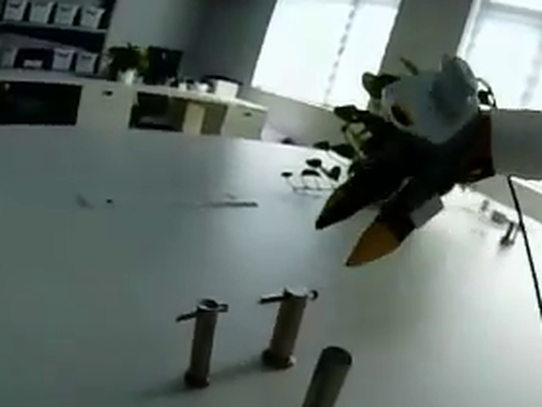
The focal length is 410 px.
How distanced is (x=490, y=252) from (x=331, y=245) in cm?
47.7

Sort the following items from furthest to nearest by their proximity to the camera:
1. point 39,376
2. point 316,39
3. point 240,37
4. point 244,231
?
1. point 240,37
2. point 316,39
3. point 244,231
4. point 39,376

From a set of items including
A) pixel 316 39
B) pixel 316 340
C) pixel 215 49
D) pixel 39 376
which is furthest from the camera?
pixel 215 49

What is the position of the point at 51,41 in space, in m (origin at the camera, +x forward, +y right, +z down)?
(4.393, -2.804, -2.139)

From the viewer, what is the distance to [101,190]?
58.5 centimetres

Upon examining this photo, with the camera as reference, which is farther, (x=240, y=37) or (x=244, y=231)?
(x=240, y=37)

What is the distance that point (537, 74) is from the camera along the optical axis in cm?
213.3

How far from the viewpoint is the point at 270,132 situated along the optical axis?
13.795 feet

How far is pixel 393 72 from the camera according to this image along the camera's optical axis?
2.974 meters

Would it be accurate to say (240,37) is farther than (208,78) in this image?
Yes

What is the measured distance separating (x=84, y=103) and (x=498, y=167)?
291.1cm

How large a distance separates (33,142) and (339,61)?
3.213 metres

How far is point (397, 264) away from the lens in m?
0.588

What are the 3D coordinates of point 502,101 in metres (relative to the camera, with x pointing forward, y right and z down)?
(2.329, 1.478, -0.724)

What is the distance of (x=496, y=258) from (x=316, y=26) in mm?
3576

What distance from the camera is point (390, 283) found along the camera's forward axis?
1.675ft

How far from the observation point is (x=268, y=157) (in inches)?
45.31

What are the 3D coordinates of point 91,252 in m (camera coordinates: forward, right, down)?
(0.401, -0.189, 0.046)

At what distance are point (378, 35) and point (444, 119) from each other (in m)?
3.302

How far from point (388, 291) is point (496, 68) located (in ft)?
8.301

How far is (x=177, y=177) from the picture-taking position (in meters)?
0.751

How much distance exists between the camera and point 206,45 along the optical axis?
5.320m

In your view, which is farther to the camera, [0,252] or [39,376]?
[0,252]
